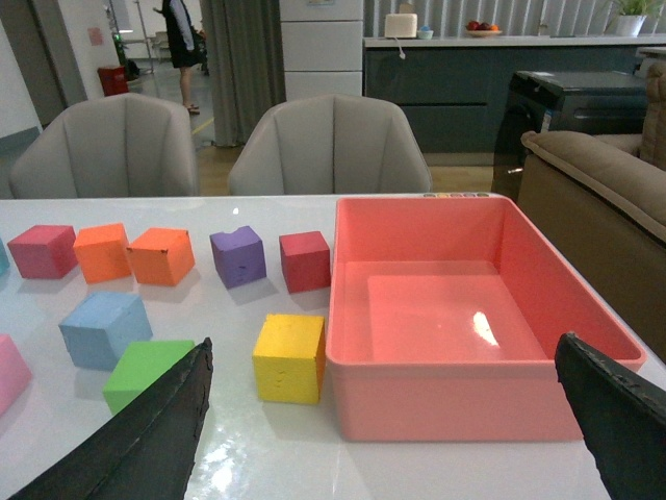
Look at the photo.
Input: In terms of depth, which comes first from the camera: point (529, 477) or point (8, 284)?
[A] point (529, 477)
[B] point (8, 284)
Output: A
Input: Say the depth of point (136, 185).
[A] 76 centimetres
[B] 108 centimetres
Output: B
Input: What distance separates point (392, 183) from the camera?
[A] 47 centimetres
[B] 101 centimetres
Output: B
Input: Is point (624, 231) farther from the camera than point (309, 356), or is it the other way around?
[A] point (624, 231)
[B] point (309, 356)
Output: A
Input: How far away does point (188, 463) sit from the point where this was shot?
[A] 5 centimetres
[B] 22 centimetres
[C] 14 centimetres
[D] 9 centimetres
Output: D
